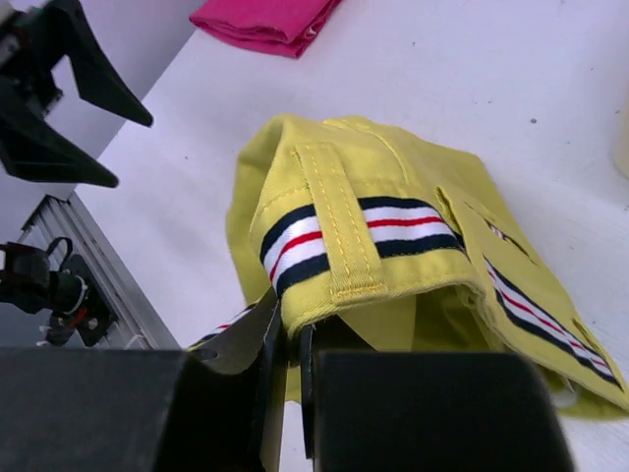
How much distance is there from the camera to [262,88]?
2.094ft

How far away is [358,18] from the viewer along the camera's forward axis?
593mm

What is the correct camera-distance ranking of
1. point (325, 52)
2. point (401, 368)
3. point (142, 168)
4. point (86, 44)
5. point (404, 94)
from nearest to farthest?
point (401, 368), point (86, 44), point (404, 94), point (325, 52), point (142, 168)

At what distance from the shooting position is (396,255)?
4.48 inches

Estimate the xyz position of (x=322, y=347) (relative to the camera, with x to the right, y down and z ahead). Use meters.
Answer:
(0.002, 0.022, 0.080)

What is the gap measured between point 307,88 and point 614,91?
0.385m

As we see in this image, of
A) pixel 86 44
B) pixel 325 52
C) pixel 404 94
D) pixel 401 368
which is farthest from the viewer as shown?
pixel 325 52

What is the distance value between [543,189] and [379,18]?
36.5 centimetres

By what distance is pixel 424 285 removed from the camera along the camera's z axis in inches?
4.33

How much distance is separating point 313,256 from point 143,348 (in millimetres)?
540

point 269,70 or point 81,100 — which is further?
point 81,100

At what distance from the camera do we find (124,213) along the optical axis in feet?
2.294

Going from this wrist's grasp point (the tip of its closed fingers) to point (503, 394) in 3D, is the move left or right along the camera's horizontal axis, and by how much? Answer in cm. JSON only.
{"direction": "right", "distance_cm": 2.2}

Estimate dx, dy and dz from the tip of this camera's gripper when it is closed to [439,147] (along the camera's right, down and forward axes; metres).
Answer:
(0.144, -0.120, 0.274)

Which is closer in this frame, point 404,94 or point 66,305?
point 404,94

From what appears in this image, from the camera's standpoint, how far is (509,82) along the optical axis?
17.25 inches

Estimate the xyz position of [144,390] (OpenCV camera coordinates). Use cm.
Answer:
(-1.4, 1.2, 3.1)

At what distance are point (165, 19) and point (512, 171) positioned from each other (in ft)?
2.540

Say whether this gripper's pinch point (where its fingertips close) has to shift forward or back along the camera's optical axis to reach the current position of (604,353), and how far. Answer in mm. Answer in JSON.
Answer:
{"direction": "forward", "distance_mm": 161}

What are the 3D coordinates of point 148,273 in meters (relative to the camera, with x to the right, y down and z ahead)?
(-0.264, 0.051, 0.610)

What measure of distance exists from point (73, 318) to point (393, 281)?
691mm

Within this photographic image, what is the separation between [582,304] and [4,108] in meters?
0.488

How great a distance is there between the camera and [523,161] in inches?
15.76

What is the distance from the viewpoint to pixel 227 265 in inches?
21.14

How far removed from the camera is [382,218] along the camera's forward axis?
12.0 centimetres

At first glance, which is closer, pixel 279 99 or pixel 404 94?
pixel 404 94

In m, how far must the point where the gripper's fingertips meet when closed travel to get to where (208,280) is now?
0.422
